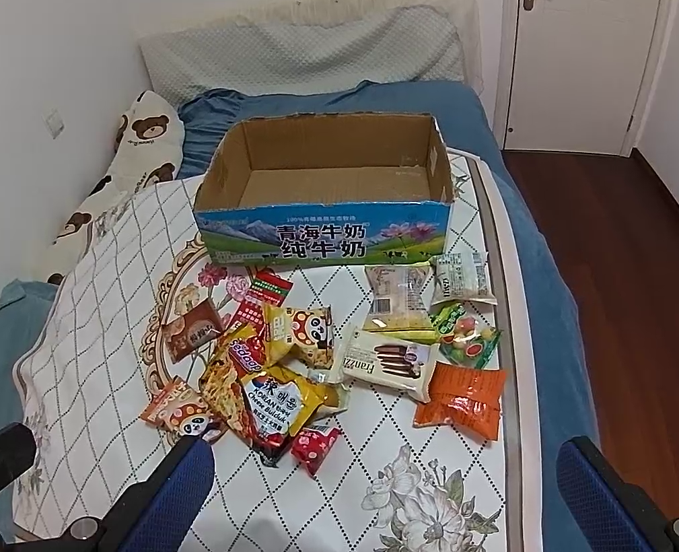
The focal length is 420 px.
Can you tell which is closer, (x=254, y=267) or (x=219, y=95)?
(x=254, y=267)

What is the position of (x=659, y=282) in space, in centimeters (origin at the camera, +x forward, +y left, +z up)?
(137.8, -134.3, 0.8)

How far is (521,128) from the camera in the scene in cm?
195.1

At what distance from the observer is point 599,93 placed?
166.7cm

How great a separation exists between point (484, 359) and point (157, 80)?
74.50 inches

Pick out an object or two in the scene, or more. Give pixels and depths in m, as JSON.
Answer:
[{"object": "orange packet", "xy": [461, 398], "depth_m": 0.423}, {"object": "white wafer packet", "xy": [387, 364], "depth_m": 0.458}, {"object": "closed white door", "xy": [583, 4], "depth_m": 1.309}]

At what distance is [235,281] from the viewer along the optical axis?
59.7 cm

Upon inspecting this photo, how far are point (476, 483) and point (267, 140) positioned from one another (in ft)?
2.000

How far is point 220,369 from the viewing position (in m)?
0.501

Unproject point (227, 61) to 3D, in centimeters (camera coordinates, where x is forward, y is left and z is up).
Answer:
(162.2, 51.3, 95.4)

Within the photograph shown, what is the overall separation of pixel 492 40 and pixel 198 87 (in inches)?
52.51

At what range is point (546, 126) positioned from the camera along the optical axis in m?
1.903

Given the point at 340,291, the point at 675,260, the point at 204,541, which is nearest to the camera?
the point at 204,541

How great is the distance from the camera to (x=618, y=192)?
176.0cm

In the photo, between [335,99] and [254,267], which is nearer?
[254,267]

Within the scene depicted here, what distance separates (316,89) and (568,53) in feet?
3.917

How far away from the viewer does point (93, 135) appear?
136.9cm

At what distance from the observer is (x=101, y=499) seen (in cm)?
43.0
